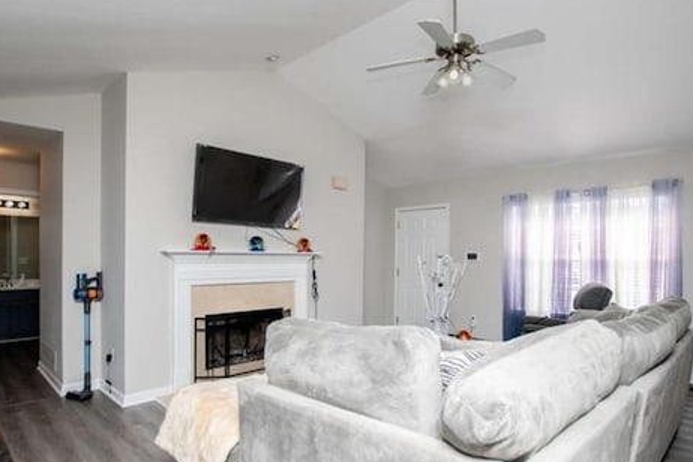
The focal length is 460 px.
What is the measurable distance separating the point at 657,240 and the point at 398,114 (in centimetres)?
304

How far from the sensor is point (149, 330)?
384cm

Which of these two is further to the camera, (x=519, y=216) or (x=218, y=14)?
(x=519, y=216)

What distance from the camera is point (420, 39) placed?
154 inches

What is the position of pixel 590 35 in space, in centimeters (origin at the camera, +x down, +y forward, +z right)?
(-147, 347, 184)

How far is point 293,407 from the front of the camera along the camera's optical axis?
155 centimetres

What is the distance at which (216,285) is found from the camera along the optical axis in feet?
14.0

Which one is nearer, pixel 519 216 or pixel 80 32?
pixel 80 32

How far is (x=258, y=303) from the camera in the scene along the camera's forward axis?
4.54m

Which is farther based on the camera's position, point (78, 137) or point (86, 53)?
point (78, 137)

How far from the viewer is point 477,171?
20.4ft

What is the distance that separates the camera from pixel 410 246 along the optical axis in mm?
7087

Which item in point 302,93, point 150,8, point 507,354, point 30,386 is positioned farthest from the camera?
point 302,93

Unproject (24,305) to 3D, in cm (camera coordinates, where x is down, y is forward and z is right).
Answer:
(100, 618, -425)

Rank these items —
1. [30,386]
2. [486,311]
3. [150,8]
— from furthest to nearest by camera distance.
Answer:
[486,311]
[30,386]
[150,8]

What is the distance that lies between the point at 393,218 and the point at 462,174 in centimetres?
141

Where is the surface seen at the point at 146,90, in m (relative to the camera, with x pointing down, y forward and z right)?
(-1.15, 3.97, -1.66)

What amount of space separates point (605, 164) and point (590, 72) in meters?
1.67

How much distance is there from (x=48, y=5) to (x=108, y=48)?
804mm

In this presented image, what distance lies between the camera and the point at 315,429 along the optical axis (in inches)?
57.5

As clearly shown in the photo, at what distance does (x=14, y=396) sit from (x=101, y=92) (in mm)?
2750

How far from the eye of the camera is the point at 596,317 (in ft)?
9.52

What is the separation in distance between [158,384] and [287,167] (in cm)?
239
